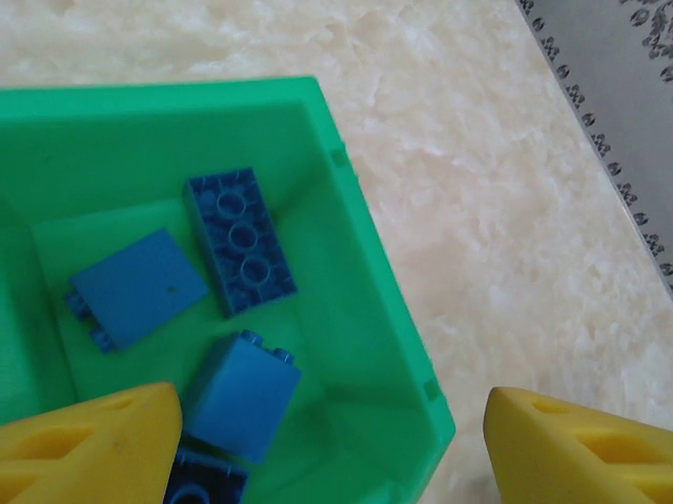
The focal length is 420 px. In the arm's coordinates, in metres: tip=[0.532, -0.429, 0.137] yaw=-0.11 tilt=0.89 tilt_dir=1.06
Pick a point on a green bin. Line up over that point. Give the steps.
Green bin: at (347, 189)
Going straight down, the gripper lands at: (245, 404)
Error right in the image ≈ 0.019 m
Error up in the image ≈ 0.075 m
Image right, in the arm's axes = (cos(yaw), sin(yaw)) = (cos(-0.11), sin(-0.11)) = (0.994, -0.110)
Image up, in the arm's axes = (-sin(yaw), cos(yaw)) = (0.110, 0.994)
Move = error right × image right + error up × image up = 0.019 × (0.994, -0.110) + 0.075 × (0.110, 0.994) = (0.027, 0.072) m
Goal = tip + move = (0.532, -0.429) + (0.027, 0.072) = (0.559, -0.357) m
Length of the move = √(0.027² + 0.072²) = 0.077 m
Already lined up (within 0.02 m)? 0.077 ≥ 0.02, so no
